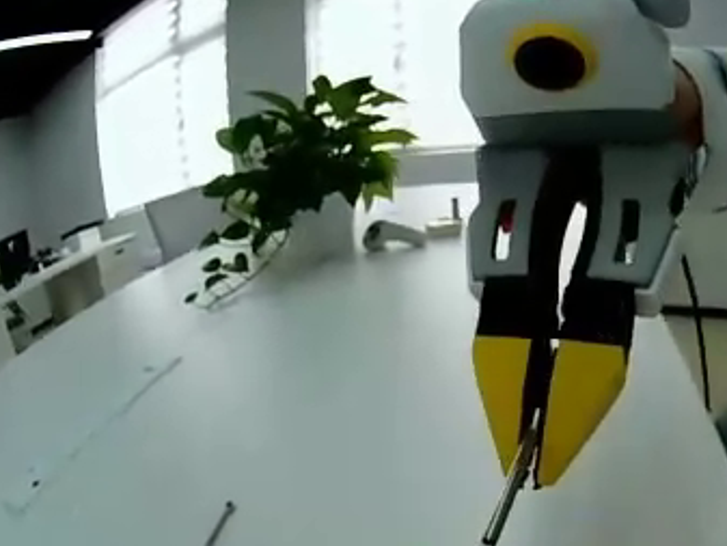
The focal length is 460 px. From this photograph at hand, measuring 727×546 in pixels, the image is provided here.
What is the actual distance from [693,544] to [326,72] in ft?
9.457

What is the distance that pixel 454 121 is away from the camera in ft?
7.983

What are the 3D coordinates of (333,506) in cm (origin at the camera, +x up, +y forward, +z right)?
(-14.2, 26.1, -2.5)

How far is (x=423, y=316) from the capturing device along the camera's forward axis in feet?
1.763

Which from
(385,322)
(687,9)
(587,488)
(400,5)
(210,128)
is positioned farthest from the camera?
(210,128)

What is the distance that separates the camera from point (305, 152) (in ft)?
2.721

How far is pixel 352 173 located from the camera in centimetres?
81.5

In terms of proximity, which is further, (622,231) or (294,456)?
(294,456)

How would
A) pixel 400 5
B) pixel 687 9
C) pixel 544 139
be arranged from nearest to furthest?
pixel 687 9 → pixel 544 139 → pixel 400 5

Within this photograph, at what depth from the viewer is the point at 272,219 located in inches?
31.58

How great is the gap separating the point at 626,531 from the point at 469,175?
2.372 m

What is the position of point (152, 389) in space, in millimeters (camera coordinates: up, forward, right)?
(-117, 483, -253)

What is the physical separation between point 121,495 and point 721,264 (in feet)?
8.351

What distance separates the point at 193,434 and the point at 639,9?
0.421 m

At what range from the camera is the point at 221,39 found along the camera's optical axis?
2.991m

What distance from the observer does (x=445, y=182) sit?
2.494 metres

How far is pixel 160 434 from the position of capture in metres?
0.385

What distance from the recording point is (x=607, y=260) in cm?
13.4

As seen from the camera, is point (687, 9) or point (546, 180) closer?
point (687, 9)

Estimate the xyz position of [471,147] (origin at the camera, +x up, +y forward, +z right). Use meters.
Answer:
(0.691, 2.388, 0.546)

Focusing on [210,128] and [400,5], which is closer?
[400,5]

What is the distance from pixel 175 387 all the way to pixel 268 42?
2781 mm

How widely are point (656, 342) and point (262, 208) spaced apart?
690 mm
